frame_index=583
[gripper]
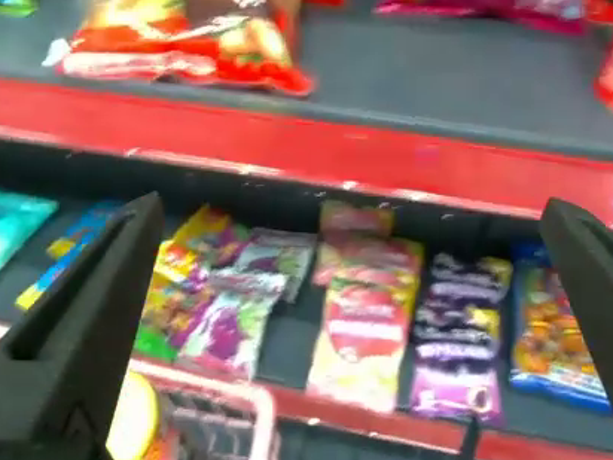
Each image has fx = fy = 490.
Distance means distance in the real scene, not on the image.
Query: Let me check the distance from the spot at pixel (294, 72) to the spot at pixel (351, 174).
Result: 7.7 cm
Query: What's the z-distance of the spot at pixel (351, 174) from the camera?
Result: 30.8 cm
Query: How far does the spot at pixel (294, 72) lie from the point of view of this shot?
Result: 31.6 cm
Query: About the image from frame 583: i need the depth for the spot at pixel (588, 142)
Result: 28.7 cm
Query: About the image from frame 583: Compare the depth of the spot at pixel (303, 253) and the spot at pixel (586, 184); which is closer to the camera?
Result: the spot at pixel (586, 184)
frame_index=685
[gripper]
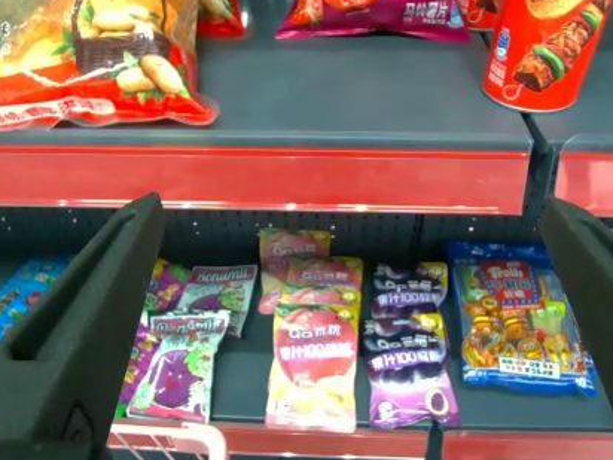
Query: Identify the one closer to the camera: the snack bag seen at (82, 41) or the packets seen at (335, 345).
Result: the snack bag
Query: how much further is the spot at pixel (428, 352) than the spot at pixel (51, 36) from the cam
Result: 31.4 cm
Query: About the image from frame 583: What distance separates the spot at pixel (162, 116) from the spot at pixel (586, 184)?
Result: 26.9 cm
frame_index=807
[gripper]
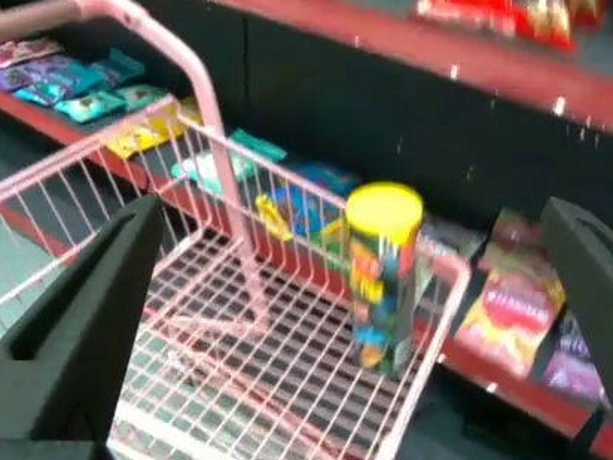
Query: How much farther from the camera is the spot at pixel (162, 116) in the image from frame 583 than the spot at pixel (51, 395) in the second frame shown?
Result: 25.5 cm
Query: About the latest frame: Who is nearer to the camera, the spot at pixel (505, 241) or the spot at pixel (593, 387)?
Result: the spot at pixel (593, 387)
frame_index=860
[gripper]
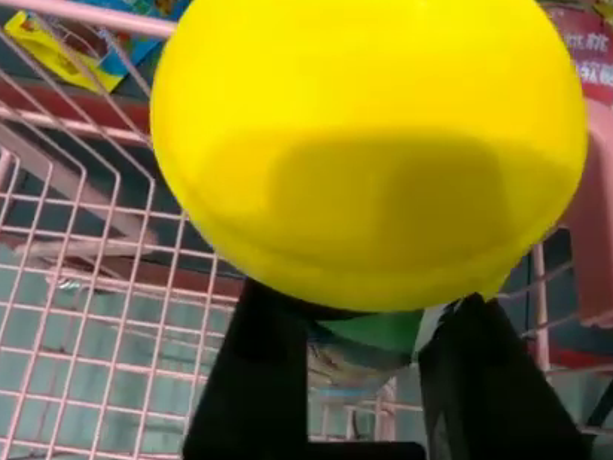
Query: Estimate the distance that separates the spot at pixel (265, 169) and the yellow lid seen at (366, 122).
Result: 1.6 cm
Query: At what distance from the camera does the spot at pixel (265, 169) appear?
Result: 7.0 cm
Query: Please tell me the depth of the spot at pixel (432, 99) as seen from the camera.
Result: 7.0 cm
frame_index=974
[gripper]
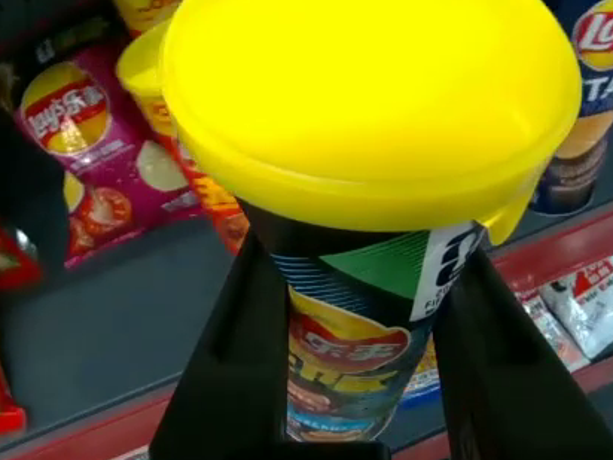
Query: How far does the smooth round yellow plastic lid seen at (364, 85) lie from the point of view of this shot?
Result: 6.5 cm
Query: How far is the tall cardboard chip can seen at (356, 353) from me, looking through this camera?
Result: 9.8 cm
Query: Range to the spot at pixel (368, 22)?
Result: 7.0 cm
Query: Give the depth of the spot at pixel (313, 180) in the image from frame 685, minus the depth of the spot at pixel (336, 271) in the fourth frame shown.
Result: 24.1 cm
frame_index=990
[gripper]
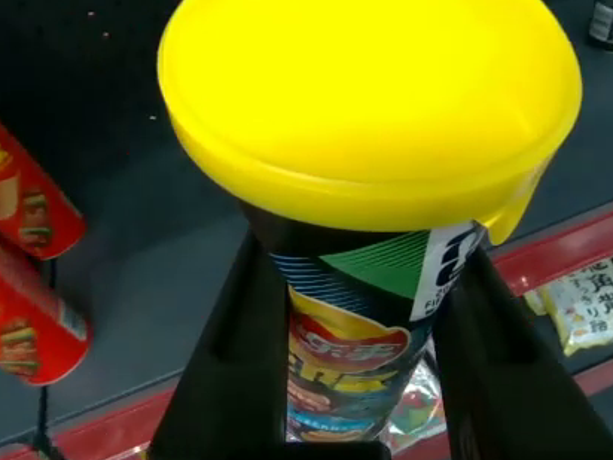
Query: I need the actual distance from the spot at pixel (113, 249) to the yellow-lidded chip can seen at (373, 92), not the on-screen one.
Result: 45.7 cm
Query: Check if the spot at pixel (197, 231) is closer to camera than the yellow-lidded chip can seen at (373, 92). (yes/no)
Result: no
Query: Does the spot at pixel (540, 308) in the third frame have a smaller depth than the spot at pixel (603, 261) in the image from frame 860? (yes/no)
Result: no
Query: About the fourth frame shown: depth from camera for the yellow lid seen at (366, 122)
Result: 6.9 cm
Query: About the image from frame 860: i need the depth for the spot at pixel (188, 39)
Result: 8.1 cm
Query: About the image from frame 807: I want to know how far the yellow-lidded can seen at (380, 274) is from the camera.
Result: 45.0 cm
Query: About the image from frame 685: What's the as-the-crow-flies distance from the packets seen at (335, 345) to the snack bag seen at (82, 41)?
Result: 45.4 cm
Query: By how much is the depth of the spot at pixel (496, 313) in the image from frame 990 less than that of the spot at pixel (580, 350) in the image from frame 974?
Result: 62.2 cm
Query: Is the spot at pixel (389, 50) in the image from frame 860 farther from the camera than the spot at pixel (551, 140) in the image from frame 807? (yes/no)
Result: no
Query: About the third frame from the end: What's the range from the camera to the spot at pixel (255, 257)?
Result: 7.1 cm
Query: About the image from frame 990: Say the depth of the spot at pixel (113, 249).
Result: 47.7 cm
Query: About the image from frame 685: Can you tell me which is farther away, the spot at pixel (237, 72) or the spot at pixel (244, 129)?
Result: the spot at pixel (237, 72)
